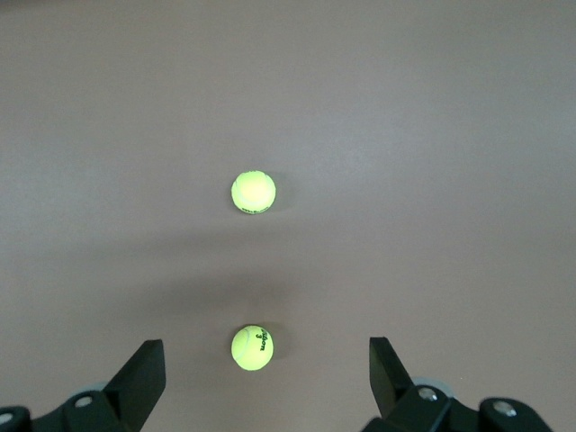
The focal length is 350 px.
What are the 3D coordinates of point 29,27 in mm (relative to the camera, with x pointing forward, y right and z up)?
(552, -416, 303)

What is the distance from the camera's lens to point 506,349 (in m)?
0.602

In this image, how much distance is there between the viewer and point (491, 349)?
602 millimetres

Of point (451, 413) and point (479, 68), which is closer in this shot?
point (451, 413)

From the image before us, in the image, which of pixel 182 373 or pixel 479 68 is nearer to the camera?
pixel 479 68

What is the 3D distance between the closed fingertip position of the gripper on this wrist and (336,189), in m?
0.435

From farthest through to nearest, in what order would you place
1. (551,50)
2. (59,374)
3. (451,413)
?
(59,374)
(551,50)
(451,413)

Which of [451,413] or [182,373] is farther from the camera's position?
[182,373]

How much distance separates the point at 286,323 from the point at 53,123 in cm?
50.8

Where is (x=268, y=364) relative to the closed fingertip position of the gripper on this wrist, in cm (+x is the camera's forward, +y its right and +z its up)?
(43.8, -2.6, -19.6)

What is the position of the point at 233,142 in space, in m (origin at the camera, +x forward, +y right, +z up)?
(0.569, -0.092, 0.122)

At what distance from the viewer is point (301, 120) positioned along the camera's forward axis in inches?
22.31

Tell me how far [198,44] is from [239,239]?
323 mm

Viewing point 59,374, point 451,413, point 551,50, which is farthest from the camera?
point 59,374

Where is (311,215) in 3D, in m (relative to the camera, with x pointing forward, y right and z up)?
(0.580, 0.036, 0.003)

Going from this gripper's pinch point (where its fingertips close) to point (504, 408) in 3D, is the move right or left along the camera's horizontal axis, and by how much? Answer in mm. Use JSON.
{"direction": "right", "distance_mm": 69}

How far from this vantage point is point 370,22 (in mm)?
554

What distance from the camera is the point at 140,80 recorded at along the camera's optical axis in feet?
1.836

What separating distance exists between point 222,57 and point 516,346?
0.699 meters

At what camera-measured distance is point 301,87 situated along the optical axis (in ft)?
1.844

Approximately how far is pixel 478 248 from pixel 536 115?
0.238 metres

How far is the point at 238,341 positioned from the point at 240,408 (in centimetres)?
14.9

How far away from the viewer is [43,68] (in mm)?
557

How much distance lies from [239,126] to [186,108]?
0.091 meters

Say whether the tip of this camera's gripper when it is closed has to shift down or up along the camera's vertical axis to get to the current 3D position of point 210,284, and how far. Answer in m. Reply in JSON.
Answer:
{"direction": "down", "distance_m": 0.054}

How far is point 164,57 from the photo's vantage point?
1.826ft

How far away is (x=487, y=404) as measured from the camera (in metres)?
0.099
